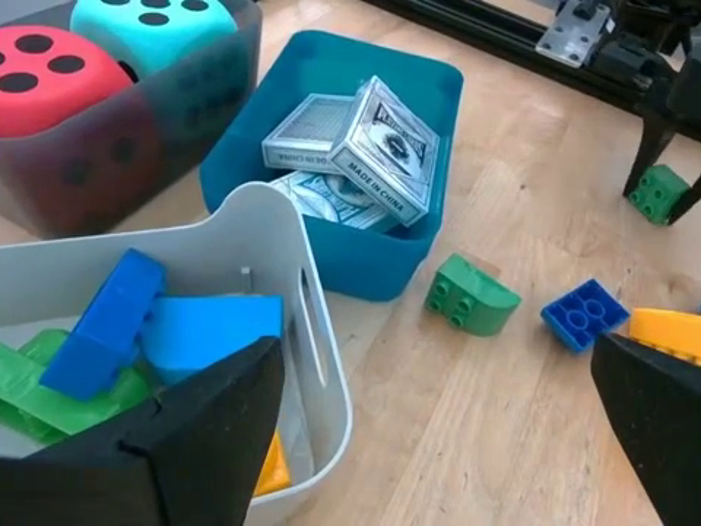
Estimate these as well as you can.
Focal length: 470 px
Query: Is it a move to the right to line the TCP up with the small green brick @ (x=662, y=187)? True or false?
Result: True.
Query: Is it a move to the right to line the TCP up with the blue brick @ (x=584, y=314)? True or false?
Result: True.
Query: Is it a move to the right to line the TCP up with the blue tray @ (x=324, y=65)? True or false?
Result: False.
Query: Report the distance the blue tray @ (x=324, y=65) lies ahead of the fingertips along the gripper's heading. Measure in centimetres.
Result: 29.0
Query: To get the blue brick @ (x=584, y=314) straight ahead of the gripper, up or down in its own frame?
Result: down
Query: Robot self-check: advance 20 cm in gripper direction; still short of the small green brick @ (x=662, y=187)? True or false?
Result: True.
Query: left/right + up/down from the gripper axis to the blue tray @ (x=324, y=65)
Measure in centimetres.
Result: 6.2 left / 7.8 up
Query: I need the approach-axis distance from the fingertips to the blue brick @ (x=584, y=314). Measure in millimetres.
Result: 160
